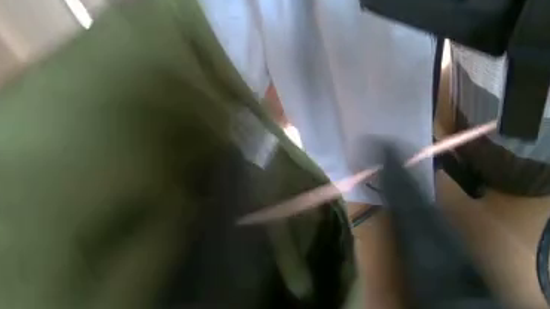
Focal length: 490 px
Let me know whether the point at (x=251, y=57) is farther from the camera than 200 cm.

No.

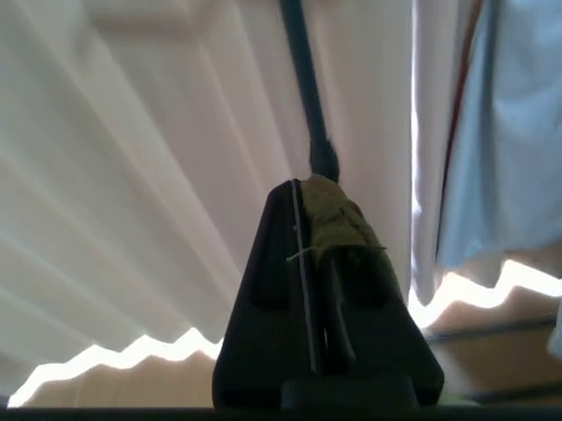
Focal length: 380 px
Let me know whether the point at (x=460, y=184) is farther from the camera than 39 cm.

Yes.

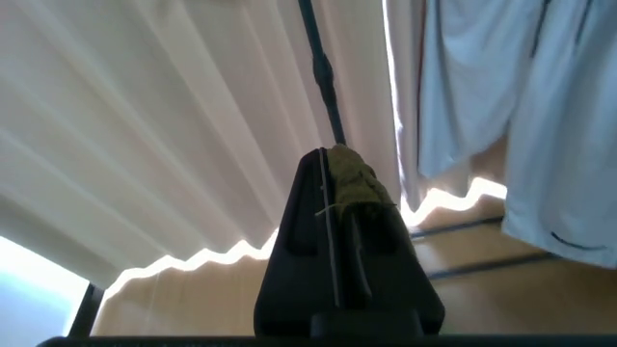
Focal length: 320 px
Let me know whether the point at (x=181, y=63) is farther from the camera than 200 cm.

No.

